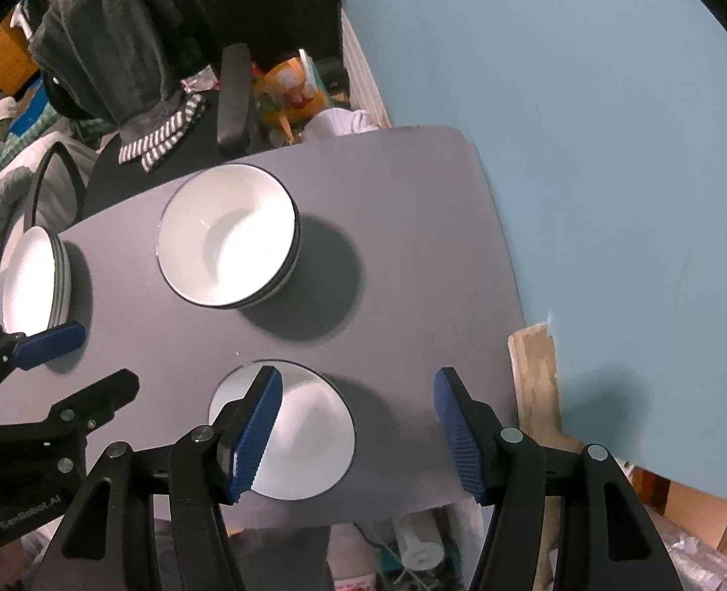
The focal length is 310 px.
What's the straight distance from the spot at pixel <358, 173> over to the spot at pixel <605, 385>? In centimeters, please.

Roughly 26.9 centimeters in a straight line.

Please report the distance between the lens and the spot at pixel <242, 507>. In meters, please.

The camera is 0.233 meters from the spot at pixel <242, 507>.

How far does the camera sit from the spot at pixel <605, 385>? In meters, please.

The spot at pixel <605, 385> sits about 0.160 meters away.

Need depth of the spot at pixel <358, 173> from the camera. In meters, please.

Approximately 0.275 meters.

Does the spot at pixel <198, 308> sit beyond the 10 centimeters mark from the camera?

Yes

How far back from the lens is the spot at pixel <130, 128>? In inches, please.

19.4 inches from the camera.

